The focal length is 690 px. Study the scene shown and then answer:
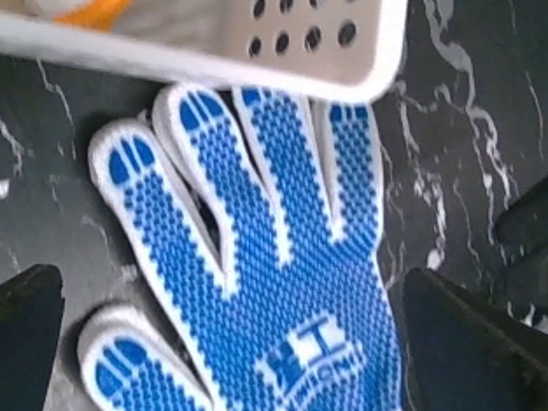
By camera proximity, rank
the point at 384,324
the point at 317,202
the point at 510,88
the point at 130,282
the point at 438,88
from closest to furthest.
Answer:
1. the point at 130,282
2. the point at 317,202
3. the point at 384,324
4. the point at 438,88
5. the point at 510,88

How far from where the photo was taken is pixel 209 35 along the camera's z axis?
266 mm

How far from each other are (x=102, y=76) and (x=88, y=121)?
17mm

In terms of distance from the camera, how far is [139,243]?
243mm

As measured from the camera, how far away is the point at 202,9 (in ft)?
0.86

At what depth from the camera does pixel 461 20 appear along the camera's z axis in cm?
35.4

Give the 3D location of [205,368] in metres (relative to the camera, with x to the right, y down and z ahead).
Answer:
(-0.027, 0.063, 0.265)

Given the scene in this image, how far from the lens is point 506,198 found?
0.39m

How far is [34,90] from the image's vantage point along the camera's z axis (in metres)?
0.23

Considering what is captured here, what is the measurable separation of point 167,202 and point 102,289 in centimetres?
4.1

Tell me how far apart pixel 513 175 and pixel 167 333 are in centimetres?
22.4

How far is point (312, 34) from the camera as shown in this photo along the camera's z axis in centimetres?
23.3

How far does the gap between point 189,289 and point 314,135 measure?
0.286 ft

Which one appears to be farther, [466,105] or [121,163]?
[466,105]

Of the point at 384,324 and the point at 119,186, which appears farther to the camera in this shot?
the point at 384,324

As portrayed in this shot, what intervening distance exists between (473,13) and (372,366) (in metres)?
0.19

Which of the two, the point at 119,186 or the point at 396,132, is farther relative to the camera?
the point at 396,132

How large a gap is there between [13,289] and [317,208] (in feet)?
0.58

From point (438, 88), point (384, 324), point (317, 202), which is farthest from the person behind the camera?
point (438, 88)

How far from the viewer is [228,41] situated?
265mm

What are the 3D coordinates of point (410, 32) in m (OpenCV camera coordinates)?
(0.065, -0.084, 0.333)

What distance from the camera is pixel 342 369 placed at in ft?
1.00

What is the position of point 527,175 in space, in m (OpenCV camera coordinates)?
(0.144, -0.017, 0.399)
